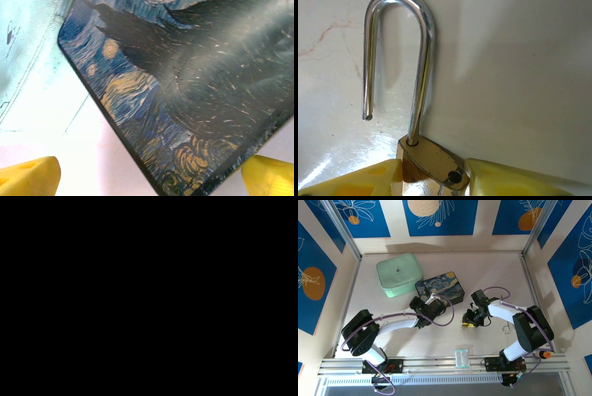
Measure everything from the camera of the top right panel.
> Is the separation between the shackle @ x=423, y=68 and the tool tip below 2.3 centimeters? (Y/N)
N
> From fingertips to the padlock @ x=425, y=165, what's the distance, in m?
0.011 meters
